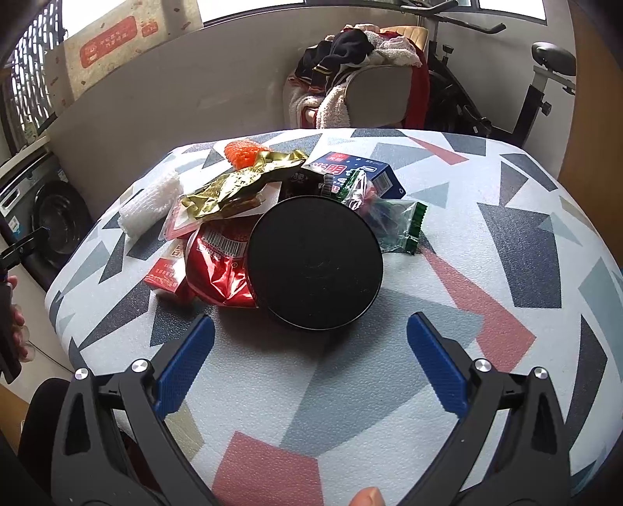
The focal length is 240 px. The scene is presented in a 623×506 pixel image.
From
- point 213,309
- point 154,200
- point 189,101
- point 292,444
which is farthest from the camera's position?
point 189,101

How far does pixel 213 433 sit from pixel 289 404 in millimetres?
59

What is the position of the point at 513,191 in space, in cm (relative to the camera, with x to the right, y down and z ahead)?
(27.8, -8.0, 23.6)

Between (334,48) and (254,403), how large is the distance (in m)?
0.99

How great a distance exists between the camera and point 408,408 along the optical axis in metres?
0.11

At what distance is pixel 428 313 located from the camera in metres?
0.15

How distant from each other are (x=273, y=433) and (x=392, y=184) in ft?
0.80

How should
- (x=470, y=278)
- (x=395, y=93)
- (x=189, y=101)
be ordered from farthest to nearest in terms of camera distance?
(x=189, y=101), (x=395, y=93), (x=470, y=278)

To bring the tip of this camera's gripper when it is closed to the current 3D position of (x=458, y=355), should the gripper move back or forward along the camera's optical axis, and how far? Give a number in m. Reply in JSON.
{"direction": "back", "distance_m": 0.057}

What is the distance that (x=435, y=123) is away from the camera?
891 mm

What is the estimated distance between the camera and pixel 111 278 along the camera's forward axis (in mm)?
247

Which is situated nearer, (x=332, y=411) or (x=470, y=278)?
(x=332, y=411)

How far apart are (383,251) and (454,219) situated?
0.09 metres

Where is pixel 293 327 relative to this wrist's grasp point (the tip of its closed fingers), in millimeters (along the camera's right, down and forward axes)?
(-12, 10, 10)

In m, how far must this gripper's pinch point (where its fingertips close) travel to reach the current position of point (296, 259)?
0.04

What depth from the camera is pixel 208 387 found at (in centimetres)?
14.1

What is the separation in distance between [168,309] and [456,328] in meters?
0.25

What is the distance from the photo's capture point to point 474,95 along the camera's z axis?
2.794 ft

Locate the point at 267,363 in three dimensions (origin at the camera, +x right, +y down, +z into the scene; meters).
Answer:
(-0.031, 0.079, 0.151)

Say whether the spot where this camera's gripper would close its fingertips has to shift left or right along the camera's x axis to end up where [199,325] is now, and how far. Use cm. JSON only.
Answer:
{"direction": "left", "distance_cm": 5.3}

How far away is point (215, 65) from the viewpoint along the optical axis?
33.08 inches

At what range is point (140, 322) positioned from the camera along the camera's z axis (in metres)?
0.19

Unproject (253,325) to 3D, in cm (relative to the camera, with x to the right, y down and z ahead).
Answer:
(-4.5, 5.8, 17.5)

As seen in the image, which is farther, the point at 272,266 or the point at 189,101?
the point at 189,101

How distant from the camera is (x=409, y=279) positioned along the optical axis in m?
0.18

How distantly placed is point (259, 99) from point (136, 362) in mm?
1292
